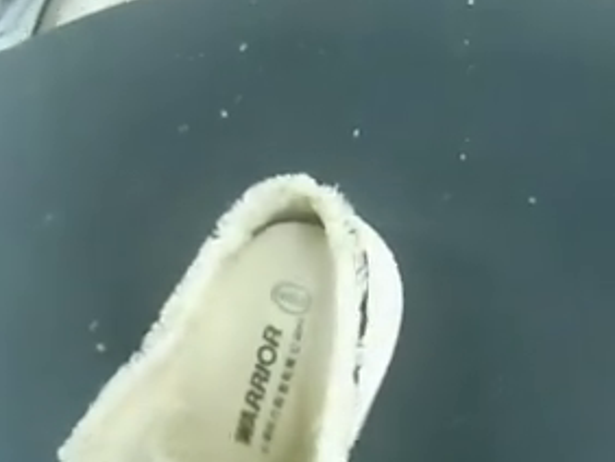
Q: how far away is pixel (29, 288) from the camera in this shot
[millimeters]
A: 266mm
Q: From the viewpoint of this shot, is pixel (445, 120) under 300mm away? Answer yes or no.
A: yes
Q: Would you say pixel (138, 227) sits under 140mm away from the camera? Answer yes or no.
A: no
